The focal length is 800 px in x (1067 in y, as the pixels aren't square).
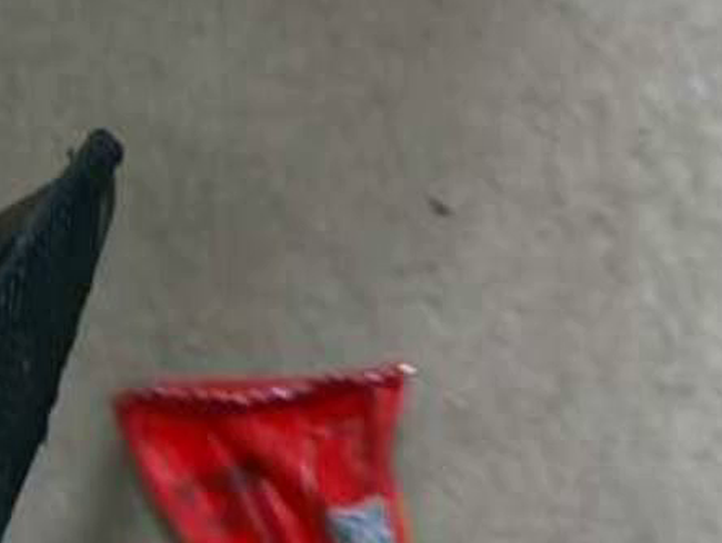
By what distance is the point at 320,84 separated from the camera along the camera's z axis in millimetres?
195

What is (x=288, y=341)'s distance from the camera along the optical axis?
0.569ft

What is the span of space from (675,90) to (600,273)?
0.182 feet

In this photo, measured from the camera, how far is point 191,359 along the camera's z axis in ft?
0.549

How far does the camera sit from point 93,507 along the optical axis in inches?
6.09

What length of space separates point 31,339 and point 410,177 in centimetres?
11.0

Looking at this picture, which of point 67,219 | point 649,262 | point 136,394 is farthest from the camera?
point 649,262

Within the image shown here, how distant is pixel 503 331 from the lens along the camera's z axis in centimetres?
18.6

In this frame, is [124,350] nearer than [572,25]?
Yes

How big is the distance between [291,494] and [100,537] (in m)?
0.036

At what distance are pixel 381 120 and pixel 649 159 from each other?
7.5cm

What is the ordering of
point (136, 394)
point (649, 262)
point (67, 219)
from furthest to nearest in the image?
point (649, 262) > point (136, 394) > point (67, 219)

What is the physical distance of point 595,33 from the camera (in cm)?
22.1

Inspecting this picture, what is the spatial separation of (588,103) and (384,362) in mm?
83

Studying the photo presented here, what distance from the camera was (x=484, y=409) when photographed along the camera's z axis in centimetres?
17.9

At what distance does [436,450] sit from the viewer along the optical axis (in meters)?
0.174

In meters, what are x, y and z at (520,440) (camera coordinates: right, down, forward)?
(0.036, 0.028, 0.178)

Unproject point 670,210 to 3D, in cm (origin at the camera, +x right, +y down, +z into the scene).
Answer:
(8.3, -1.2, 20.8)

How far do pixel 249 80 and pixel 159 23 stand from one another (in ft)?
0.077

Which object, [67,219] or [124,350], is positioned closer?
[67,219]

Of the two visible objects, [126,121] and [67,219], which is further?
[126,121]

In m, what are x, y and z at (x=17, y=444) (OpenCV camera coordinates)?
(-0.040, 0.015, 0.096)

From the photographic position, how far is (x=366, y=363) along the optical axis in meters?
0.176
